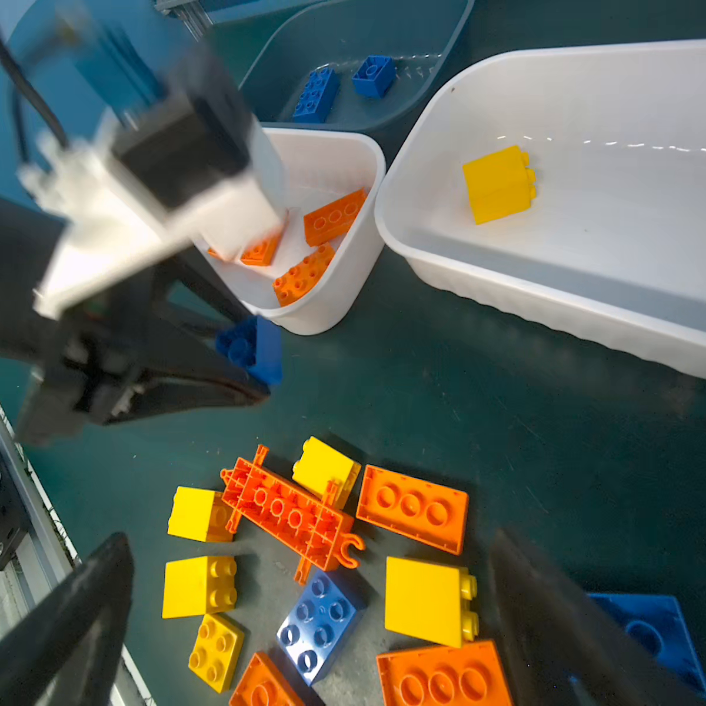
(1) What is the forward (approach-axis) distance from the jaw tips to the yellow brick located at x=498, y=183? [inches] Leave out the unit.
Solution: 9.2
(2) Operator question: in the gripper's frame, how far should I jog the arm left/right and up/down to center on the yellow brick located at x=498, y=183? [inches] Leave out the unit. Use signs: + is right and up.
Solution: 5.7, 1.8
